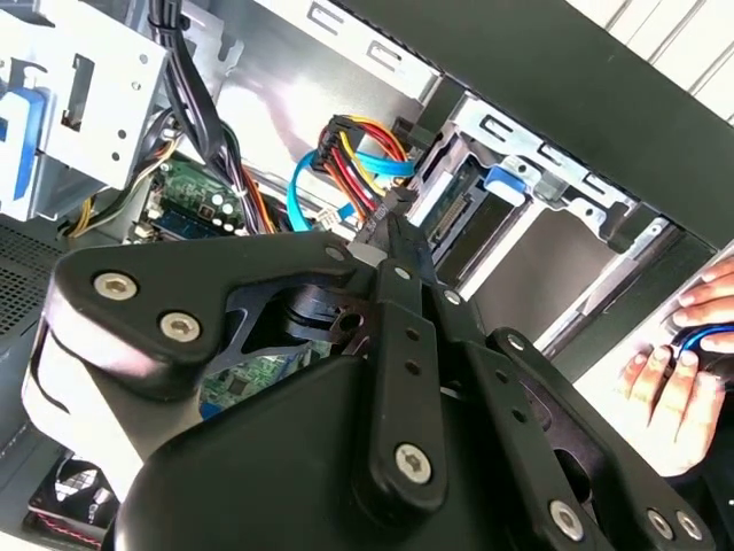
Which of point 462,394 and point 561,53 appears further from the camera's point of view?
point 561,53

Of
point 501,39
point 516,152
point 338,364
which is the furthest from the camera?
point 516,152

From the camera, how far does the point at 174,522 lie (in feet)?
0.17

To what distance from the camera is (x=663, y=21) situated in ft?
0.95

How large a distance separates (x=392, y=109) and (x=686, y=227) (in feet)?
0.67

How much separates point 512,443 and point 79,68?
0.605 feet

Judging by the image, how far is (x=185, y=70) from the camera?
193mm

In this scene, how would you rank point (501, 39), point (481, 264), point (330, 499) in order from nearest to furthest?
point (330, 499)
point (501, 39)
point (481, 264)

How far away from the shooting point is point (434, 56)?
148 millimetres

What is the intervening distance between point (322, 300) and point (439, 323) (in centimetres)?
3.0

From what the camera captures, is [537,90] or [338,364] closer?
[338,364]

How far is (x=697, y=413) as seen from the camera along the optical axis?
373mm

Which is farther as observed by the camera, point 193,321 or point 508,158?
point 508,158

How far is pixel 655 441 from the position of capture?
40.8 cm

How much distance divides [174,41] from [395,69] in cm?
9.7

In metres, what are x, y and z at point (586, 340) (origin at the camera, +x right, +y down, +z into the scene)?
(0.098, 0.030, 0.201)

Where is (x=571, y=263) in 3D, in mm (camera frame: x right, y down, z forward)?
(112, -5, 246)

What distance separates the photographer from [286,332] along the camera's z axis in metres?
0.11

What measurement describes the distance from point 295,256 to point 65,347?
0.05 metres

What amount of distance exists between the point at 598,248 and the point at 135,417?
22.5cm

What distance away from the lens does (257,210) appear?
28.6cm

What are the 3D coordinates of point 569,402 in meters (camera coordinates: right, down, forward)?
(0.047, 0.030, 0.103)

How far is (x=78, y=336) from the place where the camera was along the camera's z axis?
0.215 feet
